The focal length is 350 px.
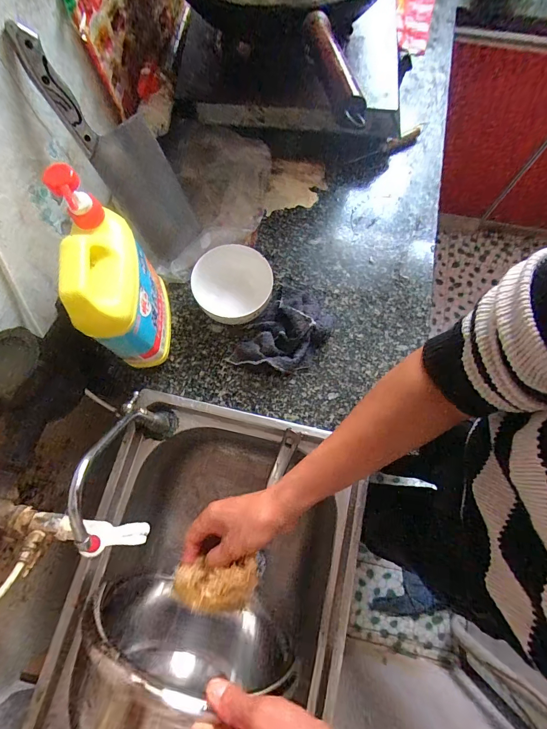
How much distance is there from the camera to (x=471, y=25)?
2.703 ft

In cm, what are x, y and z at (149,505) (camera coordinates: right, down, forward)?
(-21.8, 24.7, 61.8)

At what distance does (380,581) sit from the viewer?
44.92 inches

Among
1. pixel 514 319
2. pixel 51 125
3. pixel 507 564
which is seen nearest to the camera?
pixel 514 319

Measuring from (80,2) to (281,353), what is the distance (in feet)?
1.630

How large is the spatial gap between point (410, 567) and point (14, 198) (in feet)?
3.010

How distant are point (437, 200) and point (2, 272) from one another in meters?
0.660

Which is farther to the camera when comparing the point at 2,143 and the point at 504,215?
the point at 504,215

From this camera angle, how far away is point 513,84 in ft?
3.454

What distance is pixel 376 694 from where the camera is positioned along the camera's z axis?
2.656 feet

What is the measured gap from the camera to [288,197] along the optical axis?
0.640 m

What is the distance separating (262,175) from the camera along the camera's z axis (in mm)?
650

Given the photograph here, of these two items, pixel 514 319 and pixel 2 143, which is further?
pixel 2 143

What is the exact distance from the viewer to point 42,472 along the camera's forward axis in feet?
1.756

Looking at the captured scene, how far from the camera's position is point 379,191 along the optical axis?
2.116 feet

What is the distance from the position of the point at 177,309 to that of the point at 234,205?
219 mm

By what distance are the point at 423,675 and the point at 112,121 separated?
1.474 metres

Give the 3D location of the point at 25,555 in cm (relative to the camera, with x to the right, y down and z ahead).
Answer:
(-23.7, 18.2, 33.7)

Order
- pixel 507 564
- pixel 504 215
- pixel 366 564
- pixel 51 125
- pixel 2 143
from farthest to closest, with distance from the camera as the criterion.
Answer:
pixel 504 215 > pixel 366 564 > pixel 51 125 > pixel 2 143 > pixel 507 564

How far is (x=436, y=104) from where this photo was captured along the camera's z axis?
0.695 m

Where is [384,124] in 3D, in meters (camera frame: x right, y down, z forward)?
(0.191, -0.413, 0.604)

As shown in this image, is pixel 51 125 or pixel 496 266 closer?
pixel 51 125

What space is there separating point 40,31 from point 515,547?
2.268ft
